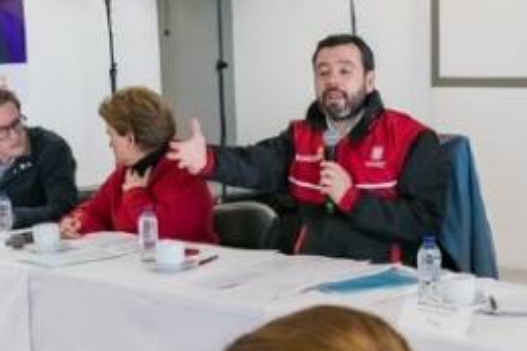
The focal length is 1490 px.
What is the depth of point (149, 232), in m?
4.266
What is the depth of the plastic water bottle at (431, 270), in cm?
347.3
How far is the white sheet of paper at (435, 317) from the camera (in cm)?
323.2
